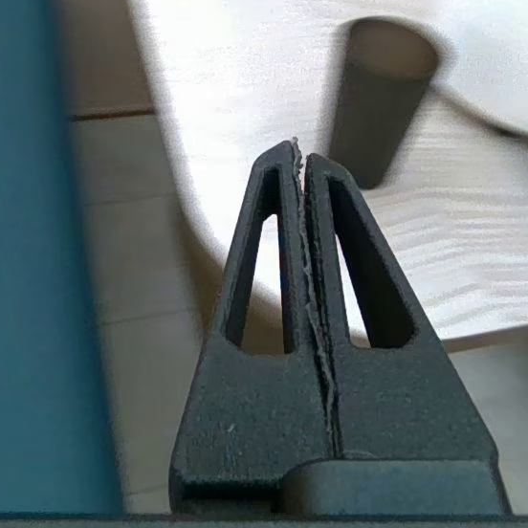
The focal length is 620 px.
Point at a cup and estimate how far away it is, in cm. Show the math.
Location: (376, 98)
Opposite edges: (336, 85), (414, 117)
Size in the image = sqrt((414 - 336)**2 + (117 - 85)**2) = 84 px
Actual size ~ 5.9 cm
Depth = focal length * actual size / size in the image = 620 * 5.9 / 84 = 43.5 cm
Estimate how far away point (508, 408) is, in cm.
121.0
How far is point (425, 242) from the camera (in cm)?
46.3
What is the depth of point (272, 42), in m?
0.65
